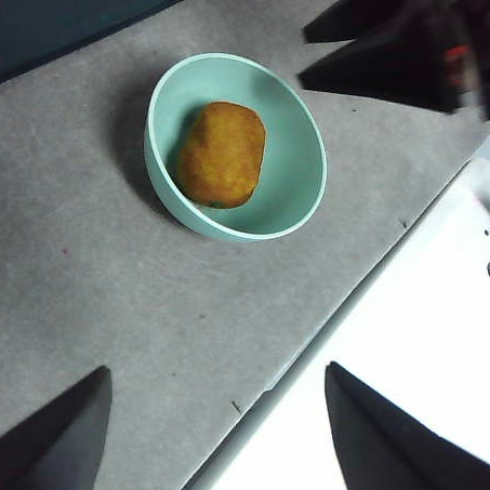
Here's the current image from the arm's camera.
How far must the arm move sideways so the gripper is aligned with the teal-green bowl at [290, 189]? Give it in inches. Answer: That's 1.8 inches right.
how far left right up down to get on the yellow-brown oval fruit
Give it in inches. Answer: Needs 0.0 inches left and 0.9 inches up to point at the yellow-brown oval fruit.
How far ahead of your fingertips is the teal-green bowl, counting only the way the gripper faces? Give it in inches. Answer: That'd be 8.7 inches.
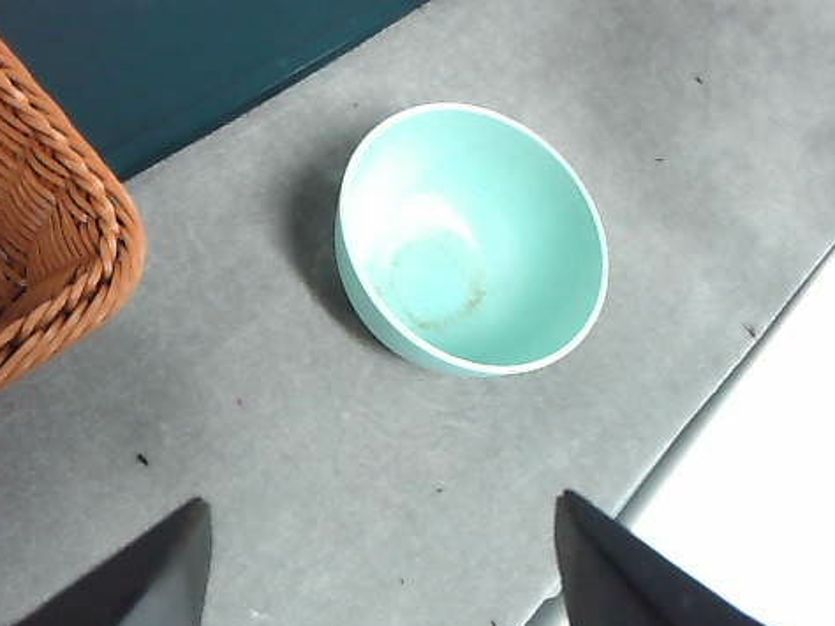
How far must the arm move sideways so the gripper is aligned with the teal-green bowl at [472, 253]? Give it in inches. Answer: That's 1.6 inches right.
How far ahead of your fingertips is the wicker basket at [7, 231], counting only the way the gripper faces? Give it in inches. Answer: That'd be 7.3 inches.
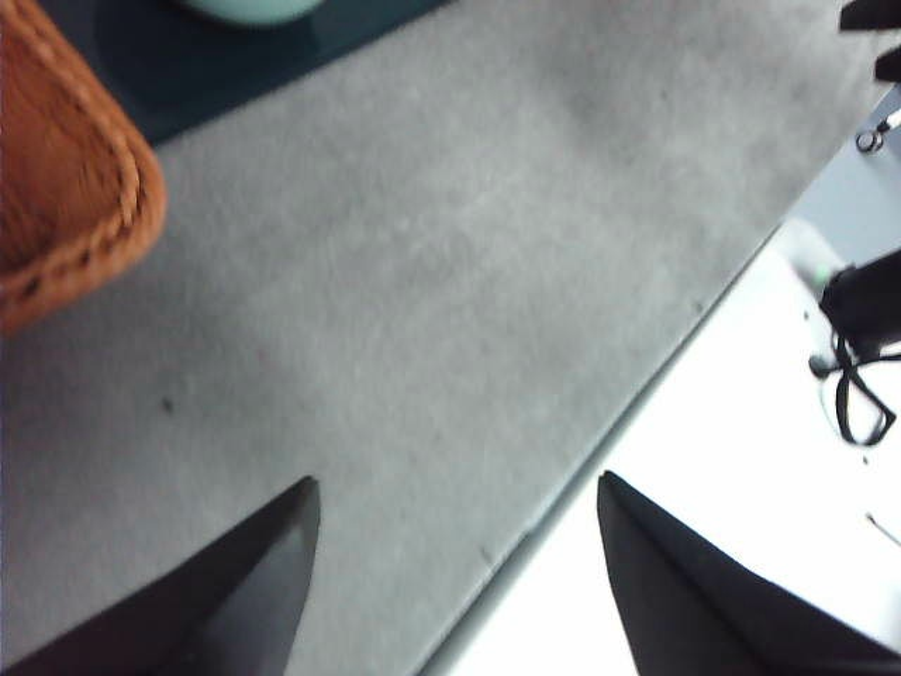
How far must the arm move sideways so the gripper is aligned with the basket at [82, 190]? Give it in inches. Answer: That's 5.6 inches left.
How far ahead of your fingertips is the basket, counting only the way the gripper faces? Give it in inches. Answer: That'd be 5.4 inches.
